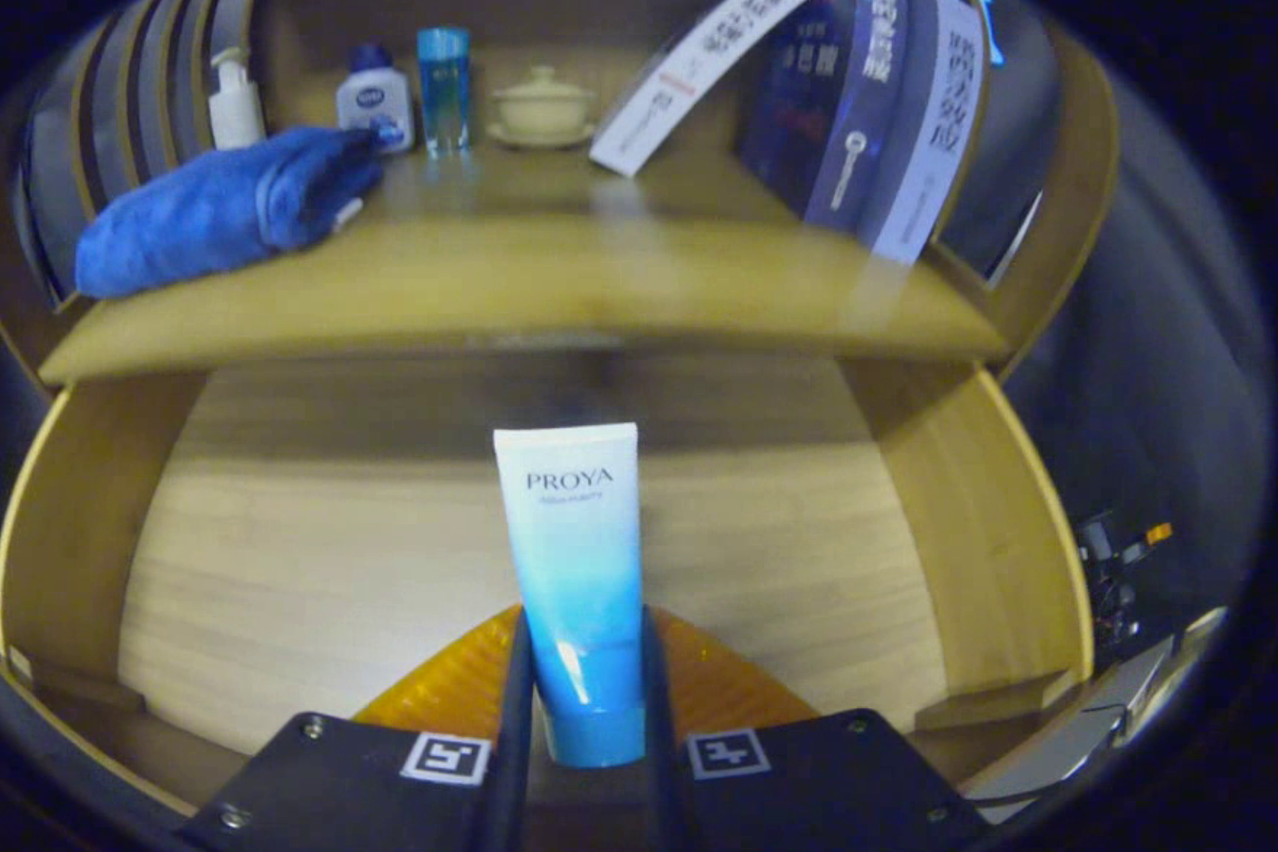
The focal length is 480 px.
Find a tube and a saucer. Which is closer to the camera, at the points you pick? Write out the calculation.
Tube: pixel (571, 550), depth: about 12.1 cm
Saucer: pixel (542, 141), depth: about 28.0 cm
Compare the depths: 12.1 < 28.0
Closer: tube
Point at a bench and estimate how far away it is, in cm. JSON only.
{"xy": [520, 280], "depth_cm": 17.4}
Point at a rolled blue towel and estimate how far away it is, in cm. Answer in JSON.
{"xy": [222, 212], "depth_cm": 13.9}
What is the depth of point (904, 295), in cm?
19.2
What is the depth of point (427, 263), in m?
0.18
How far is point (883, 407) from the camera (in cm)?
25.6
